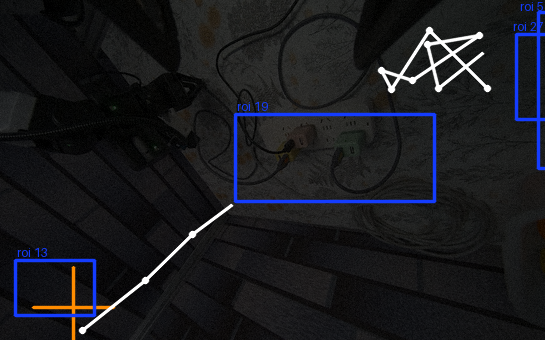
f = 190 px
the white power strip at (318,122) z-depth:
35.7 cm
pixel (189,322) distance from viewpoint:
62.7 cm
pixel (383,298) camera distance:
43.8 cm
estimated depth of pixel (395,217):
44.9 cm
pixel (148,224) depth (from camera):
69.8 cm
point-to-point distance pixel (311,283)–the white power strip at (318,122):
42.4 cm
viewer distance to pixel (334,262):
54.8 cm
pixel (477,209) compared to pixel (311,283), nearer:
pixel (477,209)
